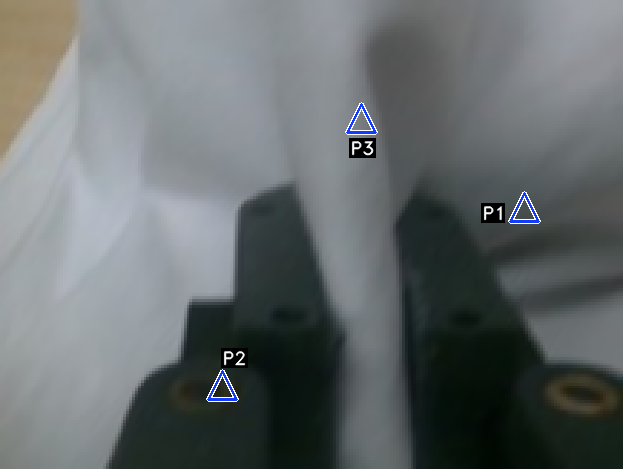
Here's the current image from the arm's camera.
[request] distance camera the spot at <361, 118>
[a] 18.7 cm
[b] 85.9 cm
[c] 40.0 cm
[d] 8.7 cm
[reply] [d]
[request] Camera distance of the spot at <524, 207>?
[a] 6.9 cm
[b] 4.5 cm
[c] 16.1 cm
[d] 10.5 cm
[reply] [d]
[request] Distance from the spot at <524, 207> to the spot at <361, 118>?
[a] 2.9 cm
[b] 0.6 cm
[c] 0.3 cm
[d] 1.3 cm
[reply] [a]
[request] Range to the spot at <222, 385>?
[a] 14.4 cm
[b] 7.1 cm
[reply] [b]
